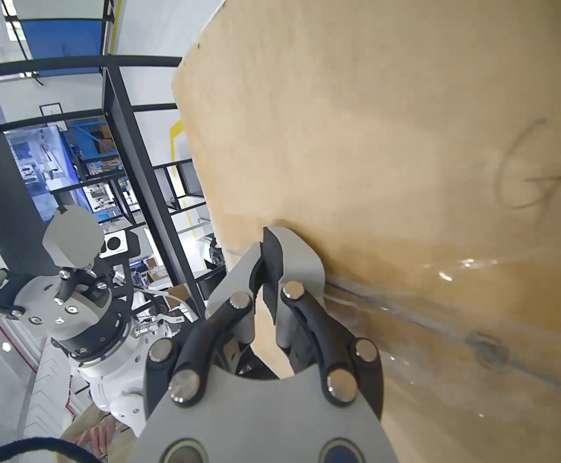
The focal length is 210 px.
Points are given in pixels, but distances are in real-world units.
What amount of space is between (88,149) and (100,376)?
10.746ft

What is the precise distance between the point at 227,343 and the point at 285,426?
0.032 metres

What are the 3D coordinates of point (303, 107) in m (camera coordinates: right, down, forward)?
(0.010, -0.046, 0.080)

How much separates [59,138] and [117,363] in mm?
3282

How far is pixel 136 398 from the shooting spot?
8.73 inches

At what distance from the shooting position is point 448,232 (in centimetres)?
6.1

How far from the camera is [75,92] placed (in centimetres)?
238.1

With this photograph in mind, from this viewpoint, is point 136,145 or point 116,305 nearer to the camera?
point 116,305

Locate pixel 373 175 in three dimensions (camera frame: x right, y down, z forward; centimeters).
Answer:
(3.3, -1.8, 7.1)

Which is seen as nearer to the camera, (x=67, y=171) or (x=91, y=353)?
(x=91, y=353)

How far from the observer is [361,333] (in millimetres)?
105

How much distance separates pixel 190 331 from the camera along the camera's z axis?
0.075 meters

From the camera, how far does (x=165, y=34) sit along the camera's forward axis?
4.856 feet

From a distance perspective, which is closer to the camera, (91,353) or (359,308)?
(359,308)

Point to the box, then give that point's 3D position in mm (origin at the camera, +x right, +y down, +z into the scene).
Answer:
[373, 131], at (30, -30, 66)

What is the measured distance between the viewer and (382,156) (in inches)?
2.62

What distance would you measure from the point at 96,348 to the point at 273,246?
0.238 m

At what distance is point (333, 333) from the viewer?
0.070 m
